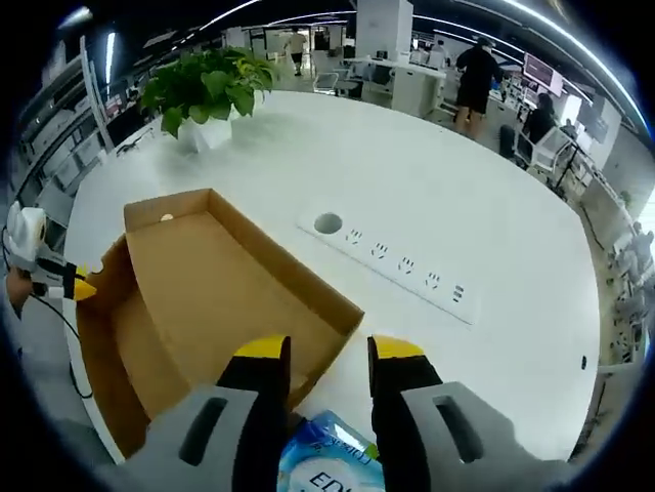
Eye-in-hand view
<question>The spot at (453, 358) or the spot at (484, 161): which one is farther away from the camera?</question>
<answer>spot at (484, 161)</answer>
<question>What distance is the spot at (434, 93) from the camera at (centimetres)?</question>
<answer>219.2</answer>
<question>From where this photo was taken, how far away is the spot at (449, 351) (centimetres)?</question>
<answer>20.1</answer>
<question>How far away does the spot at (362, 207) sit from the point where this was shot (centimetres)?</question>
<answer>34.0</answer>
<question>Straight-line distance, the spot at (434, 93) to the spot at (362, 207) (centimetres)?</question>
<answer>306.5</answer>
